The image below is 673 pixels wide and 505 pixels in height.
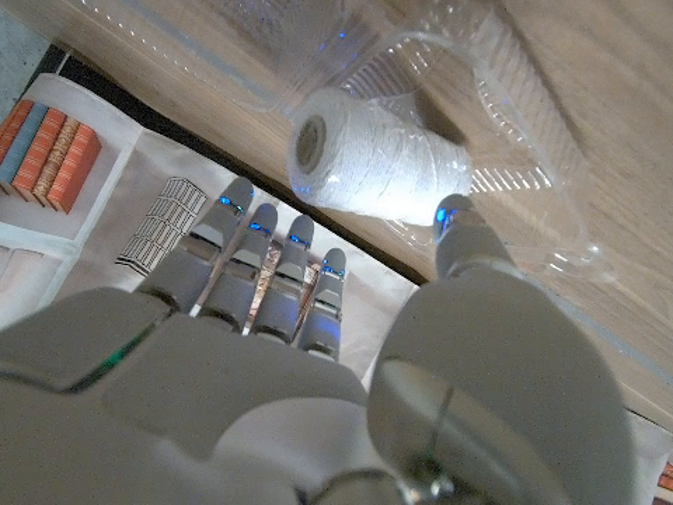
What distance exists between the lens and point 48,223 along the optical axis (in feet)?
1.26

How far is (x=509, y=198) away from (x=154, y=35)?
0.31 meters

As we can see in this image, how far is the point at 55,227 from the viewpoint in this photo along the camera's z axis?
39.2cm

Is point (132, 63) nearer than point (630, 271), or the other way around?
point (630, 271)

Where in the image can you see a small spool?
(365,167)

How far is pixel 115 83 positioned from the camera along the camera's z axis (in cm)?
44.5

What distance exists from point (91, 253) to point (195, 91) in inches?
10.36

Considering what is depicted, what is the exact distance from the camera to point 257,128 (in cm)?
32.6

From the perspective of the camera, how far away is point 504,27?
122 millimetres

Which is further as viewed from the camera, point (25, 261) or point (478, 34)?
point (25, 261)

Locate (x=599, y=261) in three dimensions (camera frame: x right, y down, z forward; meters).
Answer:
(0.185, 0.006, 0.227)

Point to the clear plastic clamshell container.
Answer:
(520, 133)

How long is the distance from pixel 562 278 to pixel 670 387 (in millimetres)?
261

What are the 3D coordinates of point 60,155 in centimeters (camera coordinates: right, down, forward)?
(-34.2, -11.1, 37.5)

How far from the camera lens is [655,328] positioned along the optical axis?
274 millimetres

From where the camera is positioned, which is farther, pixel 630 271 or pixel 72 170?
pixel 72 170

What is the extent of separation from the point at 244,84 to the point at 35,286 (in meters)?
0.39

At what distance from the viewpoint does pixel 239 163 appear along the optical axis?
1.575 ft

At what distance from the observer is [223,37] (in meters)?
0.21
